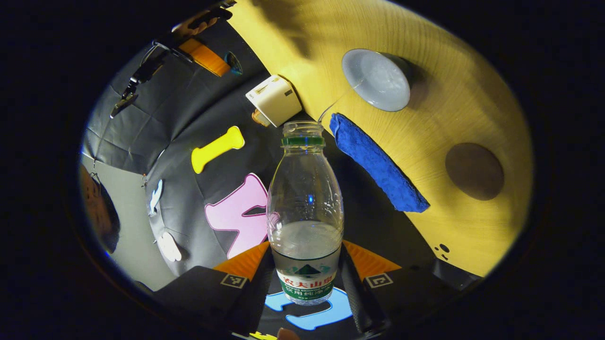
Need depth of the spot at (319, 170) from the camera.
Looks like 0.089 meters.
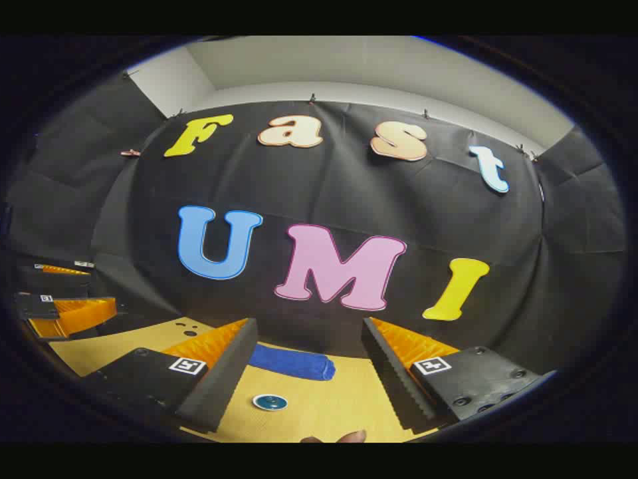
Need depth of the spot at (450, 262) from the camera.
Looks like 0.572 meters.
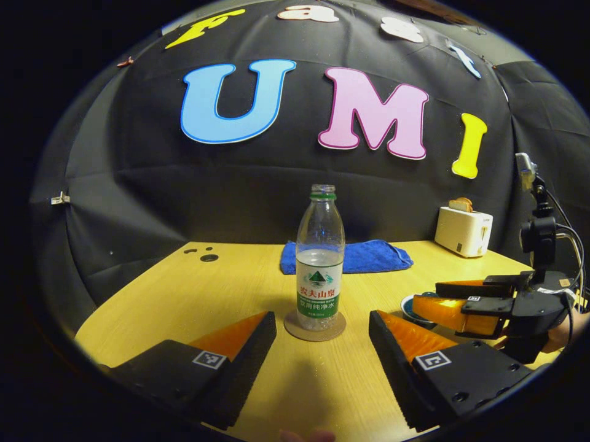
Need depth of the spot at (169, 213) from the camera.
Looks like 0.546 meters.
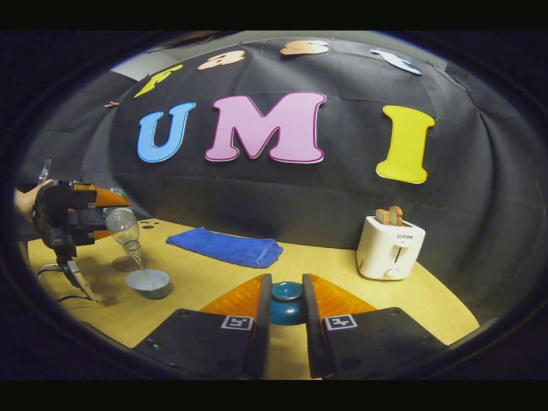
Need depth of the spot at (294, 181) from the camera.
Looks like 0.491 meters.
